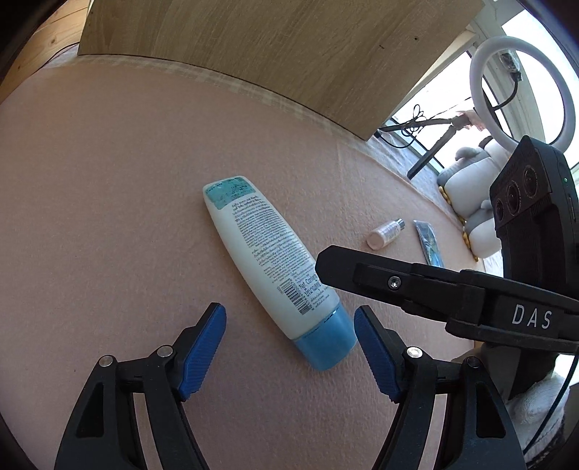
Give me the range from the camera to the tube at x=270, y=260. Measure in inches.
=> 5.0 inches
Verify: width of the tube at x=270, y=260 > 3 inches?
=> no
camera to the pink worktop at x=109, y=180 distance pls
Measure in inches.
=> 4.6 inches
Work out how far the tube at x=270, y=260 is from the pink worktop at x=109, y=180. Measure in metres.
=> 0.132 metres
